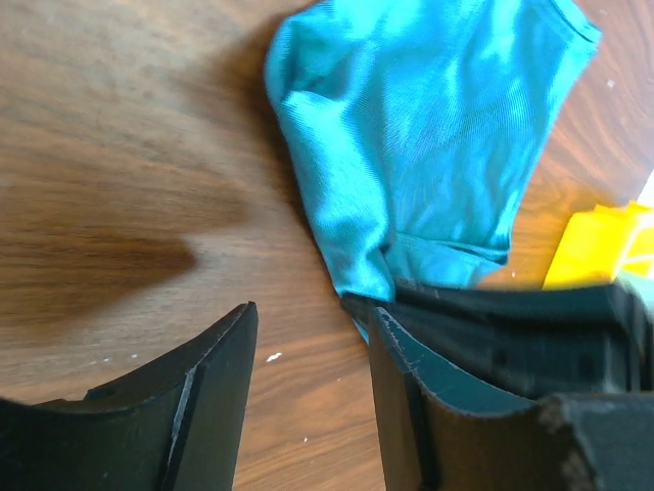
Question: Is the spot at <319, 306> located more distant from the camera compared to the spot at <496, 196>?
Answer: nope

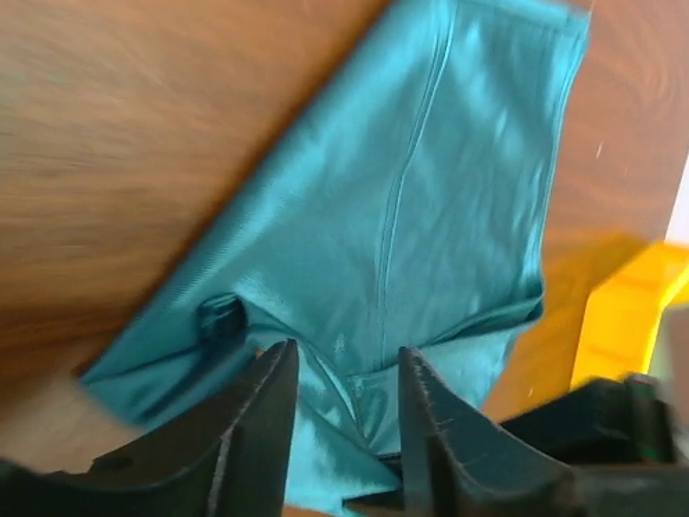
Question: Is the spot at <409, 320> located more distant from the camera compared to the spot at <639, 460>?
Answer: yep

